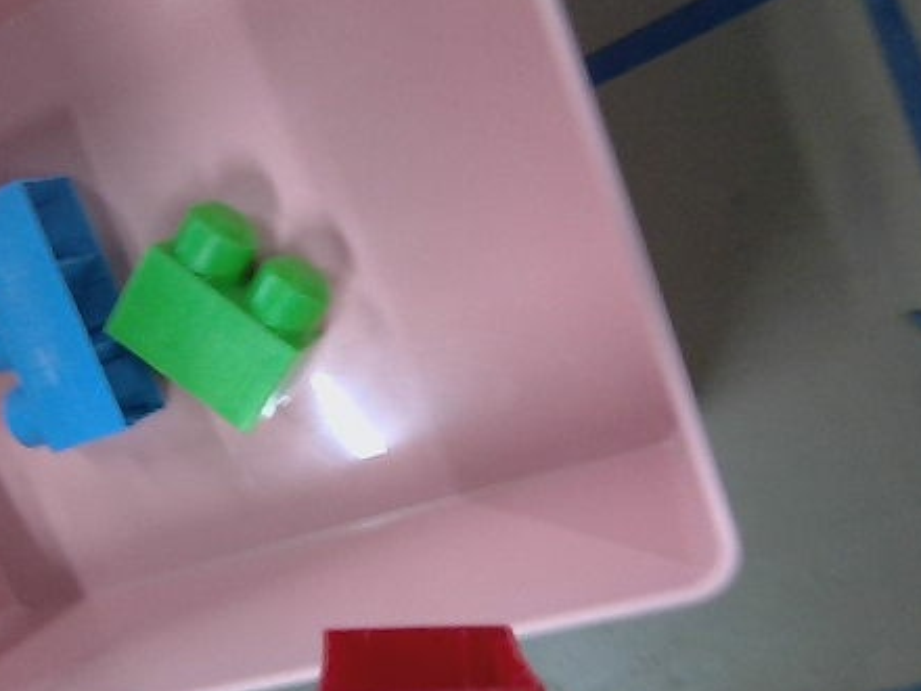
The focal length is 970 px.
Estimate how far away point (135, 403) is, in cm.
37.9
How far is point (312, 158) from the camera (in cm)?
34.3
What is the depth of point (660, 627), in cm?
36.3
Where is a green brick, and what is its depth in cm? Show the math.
Pixel: (222, 323)
Endpoints: (147, 256), (297, 362)
Size in the image = √((297 - 147)² + (362 - 256)²) = 184 px
Real size ≈ 6.4 cm
Distance from the camera = focal length · real size / size in the image = 970 · 6.4 / 184 = 33.7 cm
